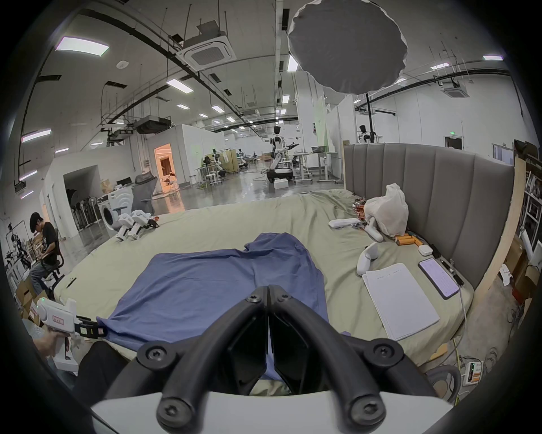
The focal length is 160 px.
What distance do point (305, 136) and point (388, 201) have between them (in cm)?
562.7

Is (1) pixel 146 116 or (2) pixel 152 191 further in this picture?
(1) pixel 146 116

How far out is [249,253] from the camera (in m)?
0.537

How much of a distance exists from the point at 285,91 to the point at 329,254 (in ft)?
24.699

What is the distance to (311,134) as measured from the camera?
17.012 feet

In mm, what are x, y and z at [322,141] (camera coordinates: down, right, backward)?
(-1904, 1283, -3629)

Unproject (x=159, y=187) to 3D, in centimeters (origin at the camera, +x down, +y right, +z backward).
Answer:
(-135.2, -510.2, -610.7)

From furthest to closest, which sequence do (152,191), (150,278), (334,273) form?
(152,191) > (150,278) > (334,273)

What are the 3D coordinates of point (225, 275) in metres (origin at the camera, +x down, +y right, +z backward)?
(0.183, -0.144, -0.469)

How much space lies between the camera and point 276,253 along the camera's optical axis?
1.699 feet

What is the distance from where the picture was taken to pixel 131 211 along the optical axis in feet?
5.837

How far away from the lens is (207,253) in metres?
0.592

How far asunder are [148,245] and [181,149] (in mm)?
6801

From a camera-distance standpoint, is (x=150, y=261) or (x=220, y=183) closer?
(x=150, y=261)

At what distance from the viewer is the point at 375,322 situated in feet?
0.808

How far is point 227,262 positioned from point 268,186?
3657mm

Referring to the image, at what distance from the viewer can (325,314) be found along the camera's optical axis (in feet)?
0.985

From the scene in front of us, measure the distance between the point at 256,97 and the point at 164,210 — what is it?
20.791ft

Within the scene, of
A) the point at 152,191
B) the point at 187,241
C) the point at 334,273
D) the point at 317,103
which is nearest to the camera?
the point at 334,273

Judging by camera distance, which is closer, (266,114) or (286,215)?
(286,215)

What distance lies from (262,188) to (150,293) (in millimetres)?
3704

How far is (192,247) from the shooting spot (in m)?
0.660

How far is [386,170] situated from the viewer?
62.8 centimetres
